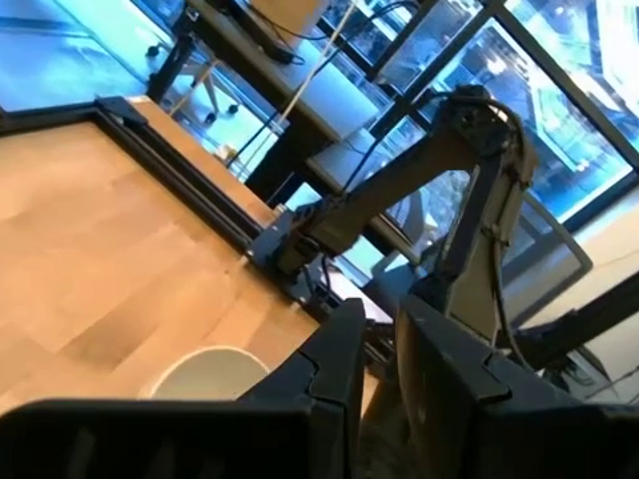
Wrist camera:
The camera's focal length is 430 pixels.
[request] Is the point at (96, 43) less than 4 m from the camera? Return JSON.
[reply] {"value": true}
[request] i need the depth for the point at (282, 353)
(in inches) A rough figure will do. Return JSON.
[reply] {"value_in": 23}
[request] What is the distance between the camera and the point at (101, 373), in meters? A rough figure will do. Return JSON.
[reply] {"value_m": 0.41}
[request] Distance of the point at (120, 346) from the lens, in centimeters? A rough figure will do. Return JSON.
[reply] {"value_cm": 44}
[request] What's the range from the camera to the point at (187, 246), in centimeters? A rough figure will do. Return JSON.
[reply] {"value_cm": 61}
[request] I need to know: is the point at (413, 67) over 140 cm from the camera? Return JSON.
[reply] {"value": true}
